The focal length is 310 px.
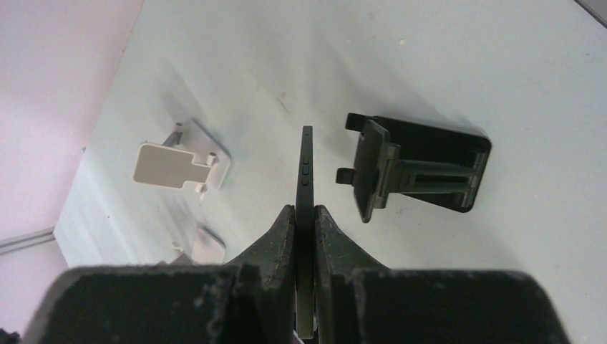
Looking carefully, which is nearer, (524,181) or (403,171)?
(403,171)

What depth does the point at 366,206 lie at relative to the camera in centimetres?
22.9

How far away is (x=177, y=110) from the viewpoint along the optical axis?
1.592ft

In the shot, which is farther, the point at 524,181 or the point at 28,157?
the point at 28,157

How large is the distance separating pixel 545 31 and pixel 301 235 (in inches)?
9.93

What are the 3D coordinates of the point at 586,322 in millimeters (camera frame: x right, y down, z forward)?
(227, 122, 247)

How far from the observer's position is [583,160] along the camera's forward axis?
23.2 cm

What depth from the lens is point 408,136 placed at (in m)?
0.29

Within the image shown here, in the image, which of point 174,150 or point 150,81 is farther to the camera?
point 150,81

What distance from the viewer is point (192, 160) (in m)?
0.41

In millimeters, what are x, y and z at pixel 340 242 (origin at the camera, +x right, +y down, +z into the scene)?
(10, 21, 94)

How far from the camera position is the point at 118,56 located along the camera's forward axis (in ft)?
1.82

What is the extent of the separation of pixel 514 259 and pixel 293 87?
281 millimetres

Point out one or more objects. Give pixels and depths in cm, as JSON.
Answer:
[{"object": "black stand", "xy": [419, 173], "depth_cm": 22.9}]

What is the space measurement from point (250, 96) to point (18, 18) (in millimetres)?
344

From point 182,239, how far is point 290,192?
0.849 ft

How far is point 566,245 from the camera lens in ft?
0.81

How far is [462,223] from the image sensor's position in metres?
0.29
